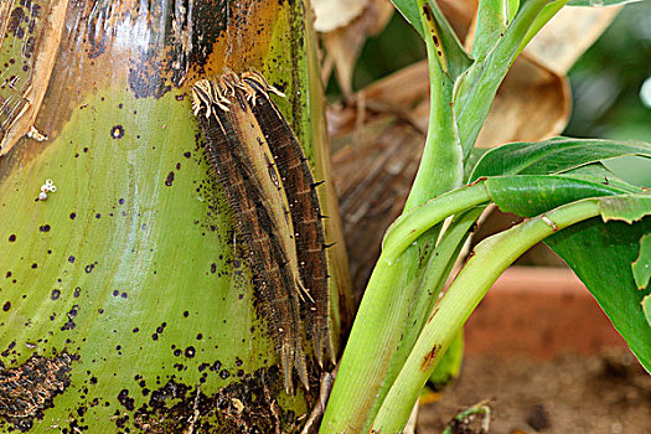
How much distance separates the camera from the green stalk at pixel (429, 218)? approximately 0.335 meters
